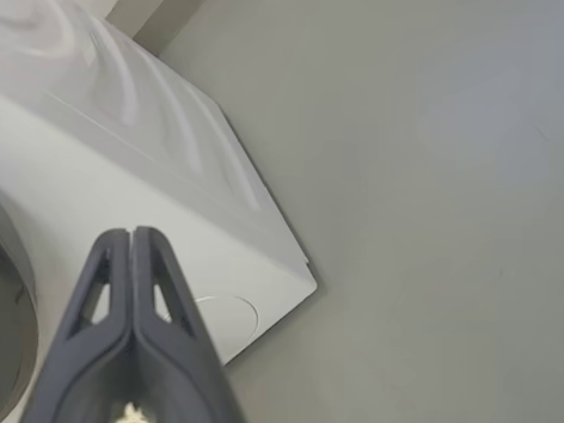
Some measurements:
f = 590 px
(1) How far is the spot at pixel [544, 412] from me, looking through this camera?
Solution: About 48.2 centimeters
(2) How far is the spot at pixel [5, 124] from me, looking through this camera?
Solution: About 37.5 centimeters
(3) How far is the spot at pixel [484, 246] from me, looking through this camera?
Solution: About 56.6 centimeters
